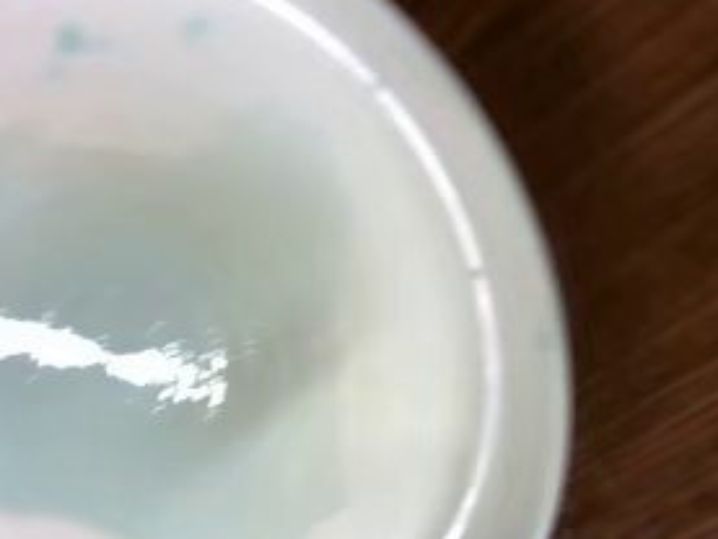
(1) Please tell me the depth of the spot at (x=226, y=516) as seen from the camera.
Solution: 17.9 cm
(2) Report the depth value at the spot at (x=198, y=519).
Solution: 18.1 cm
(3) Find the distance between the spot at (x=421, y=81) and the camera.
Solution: 14.1 cm
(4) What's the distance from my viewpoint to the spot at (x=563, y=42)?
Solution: 14.7 cm
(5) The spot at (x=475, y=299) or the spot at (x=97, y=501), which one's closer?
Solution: the spot at (x=475, y=299)
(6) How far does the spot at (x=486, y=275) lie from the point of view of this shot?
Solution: 15.1 cm
